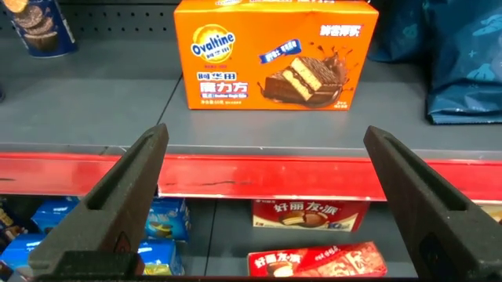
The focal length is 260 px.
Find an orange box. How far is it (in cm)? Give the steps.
Location: (272, 52)
Edge pixels: (180, 54), (365, 55)
Span in pixels = √((365 - 180)² + (55 - 54)²) = 185 px
True span ≈ 18.4 cm
Distance = focal length · true span / span in pixels = 260 · 18.4 / 185 = 25.9 cm
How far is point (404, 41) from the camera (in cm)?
37.4
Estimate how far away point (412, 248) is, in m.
0.087
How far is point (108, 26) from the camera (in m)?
0.450
